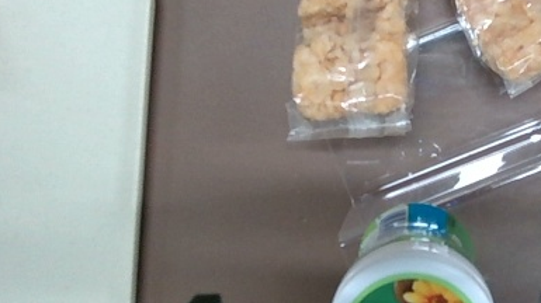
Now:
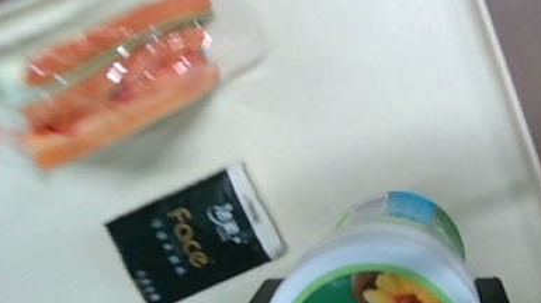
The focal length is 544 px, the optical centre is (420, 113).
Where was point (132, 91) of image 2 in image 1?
out of view
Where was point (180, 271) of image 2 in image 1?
out of view
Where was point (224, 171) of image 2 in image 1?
out of view
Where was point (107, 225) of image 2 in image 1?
out of view
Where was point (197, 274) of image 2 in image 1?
out of view
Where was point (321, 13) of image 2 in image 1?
[27, 35]
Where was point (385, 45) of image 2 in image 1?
[66, 83]
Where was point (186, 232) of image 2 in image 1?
out of view
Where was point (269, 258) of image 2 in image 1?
out of view
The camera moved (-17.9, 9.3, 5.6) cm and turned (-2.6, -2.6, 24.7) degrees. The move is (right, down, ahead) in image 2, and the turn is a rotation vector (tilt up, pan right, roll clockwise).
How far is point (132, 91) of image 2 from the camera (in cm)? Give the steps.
Match in image 1: out of view, so can't triangulate
Depth by eye ≈ 23.8 cm
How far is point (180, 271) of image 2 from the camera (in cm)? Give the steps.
Match in image 1: out of view, so can't triangulate
Depth by eye ≈ 27.6 cm
